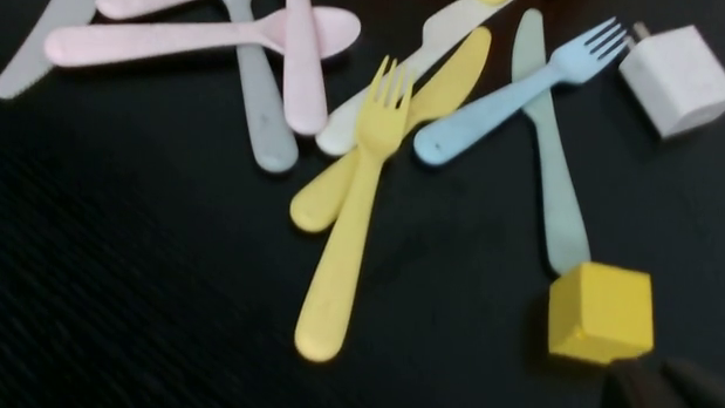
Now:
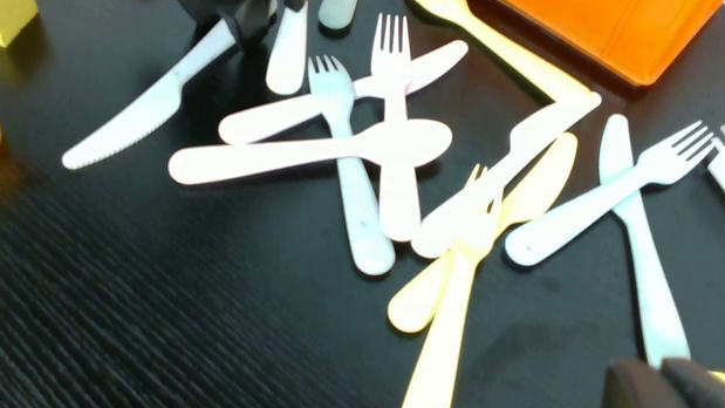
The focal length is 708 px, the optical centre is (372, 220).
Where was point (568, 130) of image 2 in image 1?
[482, 24]
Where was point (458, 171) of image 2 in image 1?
[368, 66]
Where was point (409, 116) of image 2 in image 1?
[313, 3]
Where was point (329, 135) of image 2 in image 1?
[228, 19]
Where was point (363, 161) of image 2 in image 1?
[265, 50]
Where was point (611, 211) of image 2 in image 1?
[521, 110]
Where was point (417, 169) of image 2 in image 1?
[323, 61]
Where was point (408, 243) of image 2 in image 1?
[312, 139]
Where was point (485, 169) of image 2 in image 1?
[395, 62]
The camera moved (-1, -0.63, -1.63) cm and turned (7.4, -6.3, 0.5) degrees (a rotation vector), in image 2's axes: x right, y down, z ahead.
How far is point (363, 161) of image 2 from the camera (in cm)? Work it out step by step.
Same point in image 1: (265, 50)
Lens distortion: small
Corrected for the turn = (265, 50) rotated by (-7.4, 6.3, -0.5) degrees = (344, 146)
Shift in x = 344 - 363 = -19 px
Pixels from centre = 344 - 372 = -28 px
Depth = (focal length × move right - pixels from centre × move ahead) / shift = (708 × (-1) - (-28) × (-1.63)) / (-19) = (-708 - 45.64) / (-19) = -753.64 / (-19) = 39.7 cm
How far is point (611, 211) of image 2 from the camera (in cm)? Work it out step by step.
Same point in image 1: (521, 110)
Lens distortion: small
Corrected for the turn = (521, 110) rotated by (-7.4, 6.3, -0.5) degrees = (602, 199)
Shift in y = 199 - 211 = -12 px
Pixels from centre = 199 - 220 = -21 px
Depth = (focal length × move down - pixels from centre × move ahead) / shift = (708 × (-0.63) - (-21) × (-1.63)) / (-12) = (-446.04 - 34.23) / (-12) = -480.27 / (-12) = 40.0 cm
